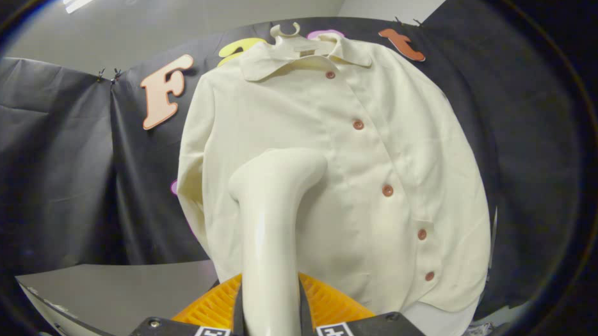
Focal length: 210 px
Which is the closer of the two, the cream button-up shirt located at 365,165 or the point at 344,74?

The cream button-up shirt located at 365,165.

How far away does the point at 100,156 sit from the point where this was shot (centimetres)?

Roughly 50.5 centimetres.

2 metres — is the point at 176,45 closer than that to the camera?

Yes.

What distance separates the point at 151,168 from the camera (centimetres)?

Roughly 59.6 centimetres.

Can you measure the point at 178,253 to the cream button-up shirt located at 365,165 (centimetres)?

Roughly 67.5 centimetres.

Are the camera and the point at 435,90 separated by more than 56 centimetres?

No.

